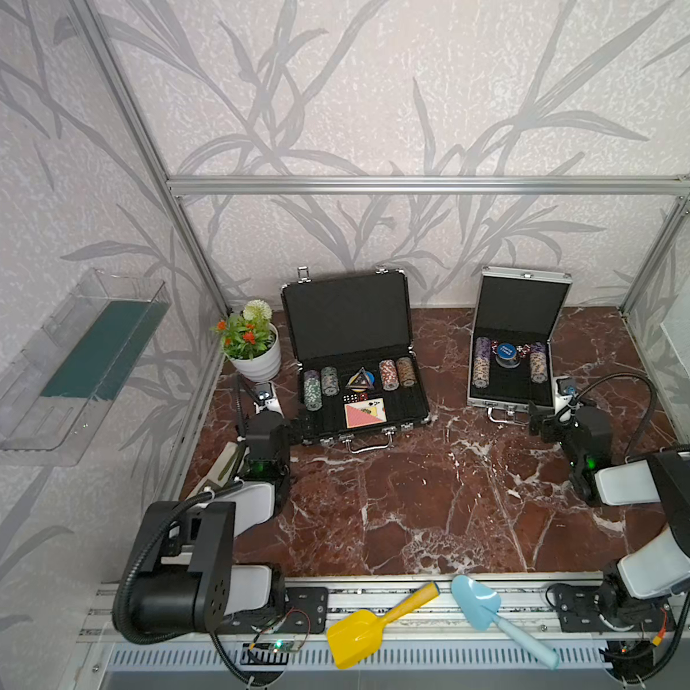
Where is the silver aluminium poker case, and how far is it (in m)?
(518, 313), 1.023 m
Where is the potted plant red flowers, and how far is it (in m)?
(252, 342), 0.965 m
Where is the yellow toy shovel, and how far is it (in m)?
(355, 636), 0.720 m
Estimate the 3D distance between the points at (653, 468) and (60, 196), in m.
0.978
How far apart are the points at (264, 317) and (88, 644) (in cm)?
68.2
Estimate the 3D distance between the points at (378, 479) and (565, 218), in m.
0.773
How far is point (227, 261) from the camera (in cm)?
114.4
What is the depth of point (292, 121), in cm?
87.1
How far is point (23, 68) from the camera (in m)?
0.628
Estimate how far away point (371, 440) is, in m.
0.970
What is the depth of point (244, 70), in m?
0.800
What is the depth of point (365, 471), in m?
0.921
